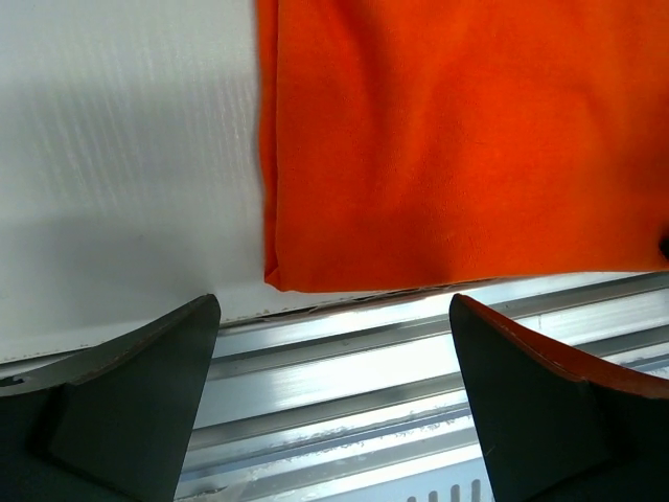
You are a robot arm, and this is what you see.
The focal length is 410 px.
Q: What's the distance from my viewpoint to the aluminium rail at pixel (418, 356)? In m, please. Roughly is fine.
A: Estimated at 0.18 metres.
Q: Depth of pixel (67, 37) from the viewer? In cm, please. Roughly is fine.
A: Approximately 12 centimetres.
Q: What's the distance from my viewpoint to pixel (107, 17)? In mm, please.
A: The depth is 124 millimetres.
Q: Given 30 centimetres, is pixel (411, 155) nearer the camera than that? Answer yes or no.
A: yes
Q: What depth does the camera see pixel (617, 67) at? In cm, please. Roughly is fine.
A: Depth: 16 centimetres.
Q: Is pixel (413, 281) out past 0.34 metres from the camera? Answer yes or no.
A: no
